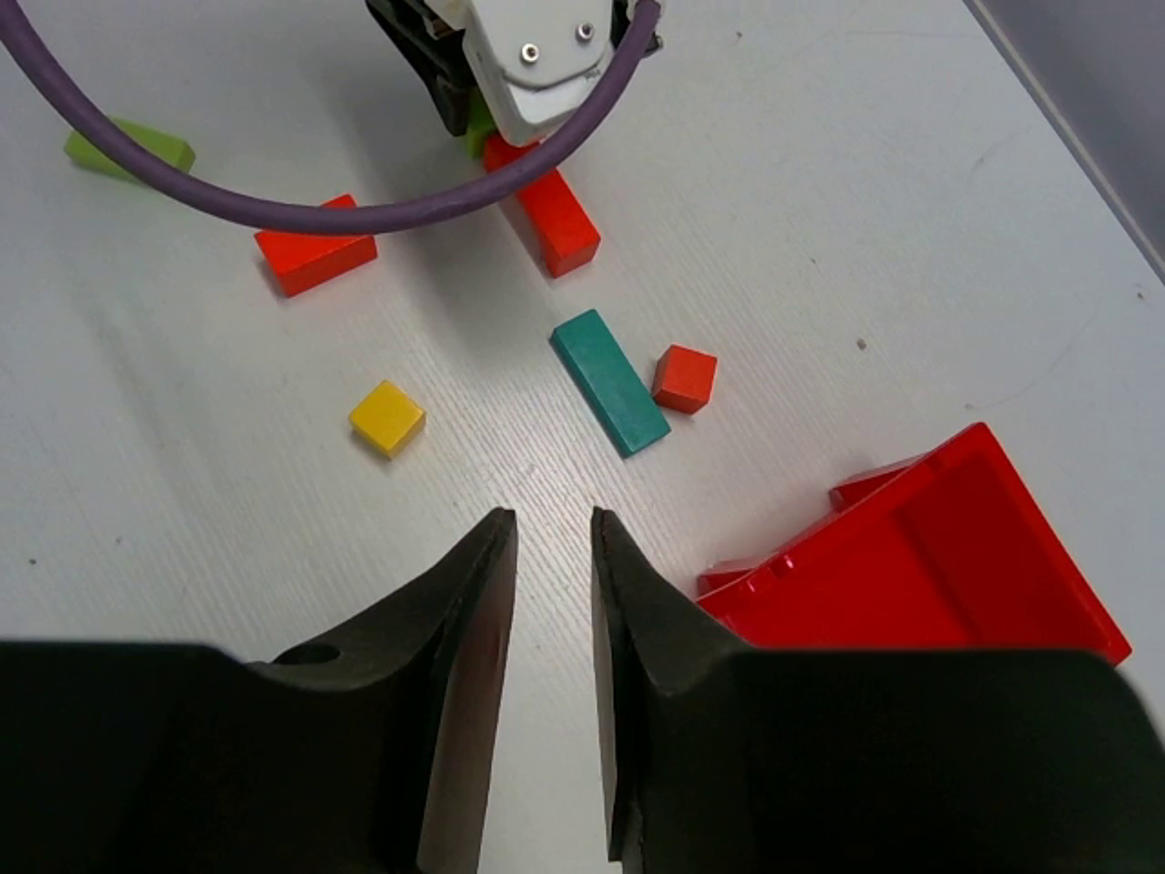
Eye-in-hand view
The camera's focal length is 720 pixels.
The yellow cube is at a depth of 325 millimetres.
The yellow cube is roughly 27 millimetres across.
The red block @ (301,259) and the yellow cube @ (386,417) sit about 87 millimetres from each other.
